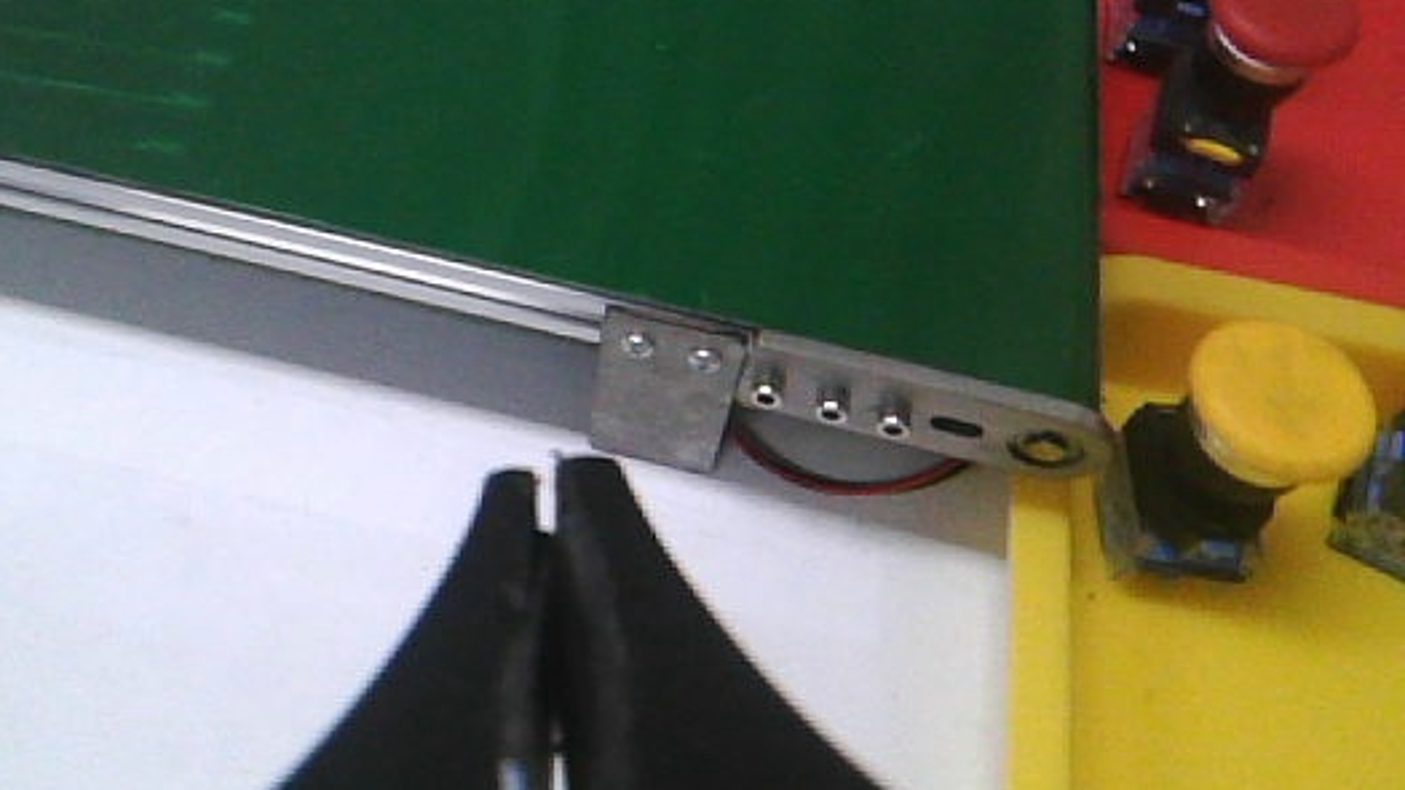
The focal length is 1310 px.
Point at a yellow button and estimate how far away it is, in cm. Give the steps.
Pixel: (1283, 405)
Opposite edges: (1283, 325), (1283, 486)
Apparent span = 486 − 325 = 161 px
Real span ≈ 3.6 cm
Distance = focal length × real span ÷ apparent span = 1310 × 3.6 ÷ 161 = 29.3 cm
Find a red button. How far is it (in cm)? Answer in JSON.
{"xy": [1283, 12], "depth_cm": 34.9}
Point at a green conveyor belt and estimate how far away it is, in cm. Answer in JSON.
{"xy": [747, 103], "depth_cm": 33.6}
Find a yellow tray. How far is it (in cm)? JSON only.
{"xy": [1205, 727], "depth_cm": 31.5}
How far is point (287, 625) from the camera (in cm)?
32.5
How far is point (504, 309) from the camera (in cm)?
31.2
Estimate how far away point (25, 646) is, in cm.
32.0
